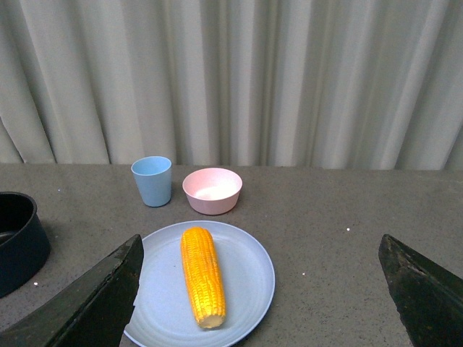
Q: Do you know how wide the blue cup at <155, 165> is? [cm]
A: 6.7 centimeters
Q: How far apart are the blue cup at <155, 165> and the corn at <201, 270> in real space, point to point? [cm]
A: 29.1 centimeters
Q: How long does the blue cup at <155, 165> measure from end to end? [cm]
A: 10.4 centimeters
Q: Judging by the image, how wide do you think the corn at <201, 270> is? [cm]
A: 4.8 centimeters
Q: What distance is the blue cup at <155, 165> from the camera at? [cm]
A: 60.2 centimeters
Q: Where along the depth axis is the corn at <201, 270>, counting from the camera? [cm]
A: 38.2 centimeters
